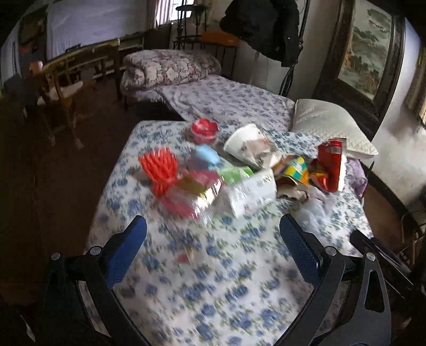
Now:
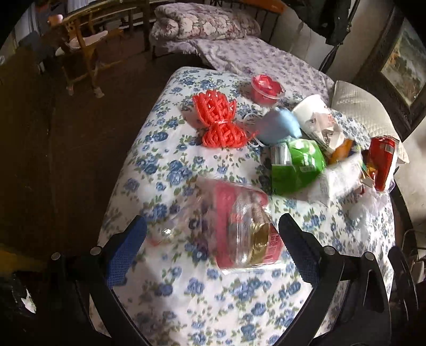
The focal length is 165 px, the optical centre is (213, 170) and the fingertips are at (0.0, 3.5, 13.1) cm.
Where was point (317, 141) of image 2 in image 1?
[250, 165]
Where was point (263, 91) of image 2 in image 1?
[201, 134]
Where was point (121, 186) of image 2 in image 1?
[96, 219]
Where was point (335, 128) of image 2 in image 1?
[271, 149]
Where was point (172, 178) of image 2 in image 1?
[131, 212]
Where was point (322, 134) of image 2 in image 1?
[255, 158]
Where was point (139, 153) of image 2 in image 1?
[108, 195]
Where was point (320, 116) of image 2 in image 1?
[253, 142]
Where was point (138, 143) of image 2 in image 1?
[107, 188]
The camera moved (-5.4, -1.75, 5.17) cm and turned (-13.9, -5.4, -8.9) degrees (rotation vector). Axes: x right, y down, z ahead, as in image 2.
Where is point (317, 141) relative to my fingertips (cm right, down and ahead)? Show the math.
Same point in image 1: (250, 165)
Lens distortion: too large to triangulate
Estimated depth: about 19.1 cm
Right of the camera: about 14.3 cm
Down from the camera: about -4.0 cm
Offset = (right, down, depth) - fingertips = (14.3, -4.0, 19.1) - (0.0, 3.5, 13.1) = (14.3, -7.5, 6.0) cm
Between the fingers? no
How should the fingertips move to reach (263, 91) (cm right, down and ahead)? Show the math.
Same point in image 1: (201, 134)
Lens distortion: too large to triangulate
Estimated depth: about 21.2 cm
Right of the camera: about 7.3 cm
Down from the camera: about -11.4 cm
Offset = (right, down, depth) - fingertips = (7.3, -11.4, 21.2) - (0.0, 3.5, 13.1) = (7.3, -14.9, 8.1) cm
Between the fingers? no
